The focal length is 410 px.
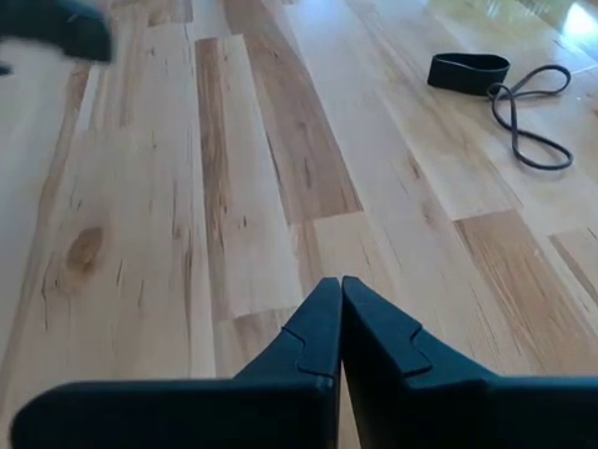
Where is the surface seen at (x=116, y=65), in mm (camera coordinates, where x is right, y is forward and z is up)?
(-154, 343, 134)

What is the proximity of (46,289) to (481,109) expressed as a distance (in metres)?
0.289

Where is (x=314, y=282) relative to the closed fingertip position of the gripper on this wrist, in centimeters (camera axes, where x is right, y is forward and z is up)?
(-0.5, 9.0, -1.0)

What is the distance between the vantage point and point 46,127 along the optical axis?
0.291 m

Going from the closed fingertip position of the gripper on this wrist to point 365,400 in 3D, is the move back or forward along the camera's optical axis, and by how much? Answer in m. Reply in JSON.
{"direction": "back", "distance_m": 0.032}

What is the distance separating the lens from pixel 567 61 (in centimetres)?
31.4

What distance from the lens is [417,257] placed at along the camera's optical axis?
0.674 feet

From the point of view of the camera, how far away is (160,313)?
0.193 m

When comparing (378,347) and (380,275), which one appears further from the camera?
(380,275)

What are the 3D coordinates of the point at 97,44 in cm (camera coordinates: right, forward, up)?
(-8.0, 16.2, 7.2)

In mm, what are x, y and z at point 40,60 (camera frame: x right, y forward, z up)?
(-226, 355, 143)

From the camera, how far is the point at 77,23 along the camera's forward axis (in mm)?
150

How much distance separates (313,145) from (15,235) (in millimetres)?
182

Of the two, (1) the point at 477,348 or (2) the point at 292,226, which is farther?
(2) the point at 292,226

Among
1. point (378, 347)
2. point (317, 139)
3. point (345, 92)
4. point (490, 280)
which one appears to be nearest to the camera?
point (378, 347)

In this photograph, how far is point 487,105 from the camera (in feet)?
0.929

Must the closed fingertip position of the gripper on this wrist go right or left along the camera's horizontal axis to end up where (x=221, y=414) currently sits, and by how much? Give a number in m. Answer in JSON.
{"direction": "left", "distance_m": 0.019}

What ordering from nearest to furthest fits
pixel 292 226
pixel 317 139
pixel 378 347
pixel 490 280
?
pixel 378 347, pixel 490 280, pixel 292 226, pixel 317 139

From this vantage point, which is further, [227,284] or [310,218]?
[310,218]

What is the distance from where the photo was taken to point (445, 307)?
187mm

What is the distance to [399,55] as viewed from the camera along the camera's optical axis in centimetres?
33.2

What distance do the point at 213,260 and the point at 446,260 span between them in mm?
119

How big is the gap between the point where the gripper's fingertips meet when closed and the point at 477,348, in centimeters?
9.9

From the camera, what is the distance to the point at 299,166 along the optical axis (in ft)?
0.827

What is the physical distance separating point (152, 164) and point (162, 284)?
93 mm

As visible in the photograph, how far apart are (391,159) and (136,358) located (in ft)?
0.589

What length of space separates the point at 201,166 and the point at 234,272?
85 millimetres
